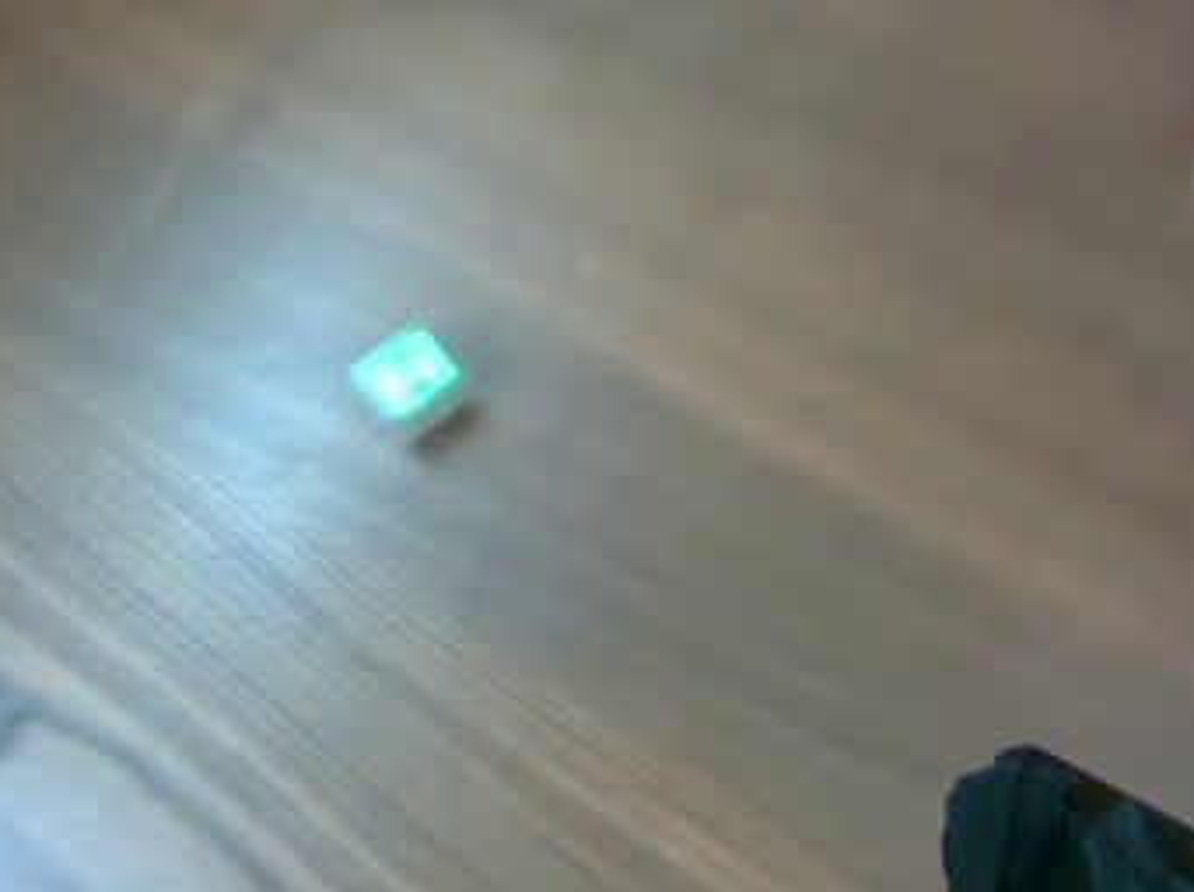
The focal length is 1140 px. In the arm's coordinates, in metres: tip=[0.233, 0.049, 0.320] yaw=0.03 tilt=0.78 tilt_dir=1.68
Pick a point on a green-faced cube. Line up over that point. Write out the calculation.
Green-faced cube: pixel (407, 376)
Going straight down, the gripper lands at: (509, 790)
Offset right in the image ≈ -0.036 m
Offset up in the image ≈ 0.149 m
Image right, in the arm's axes = (cos(yaw), sin(yaw)) = (cos(0.03), sin(0.03)) = (1.000, 0.030)
Image up, in the arm's axes = (-sin(yaw), cos(yaw)) = (-0.030, 1.000)
Move = offset right · image right + offset up · image up = -0.036 · (1.000, 0.030) + 0.149 · (-0.030, 1.000) = (-0.040, 0.148) m
Target = tip + move = (0.233, 0.049) + (-0.040, 0.148) = (0.193, 0.197) m
Distance to move = √((-0.040)² + 0.148²) = 0.153 m
Lined up to begin with (within 0.02 m)? 0.153 ≥ 0.02, so no
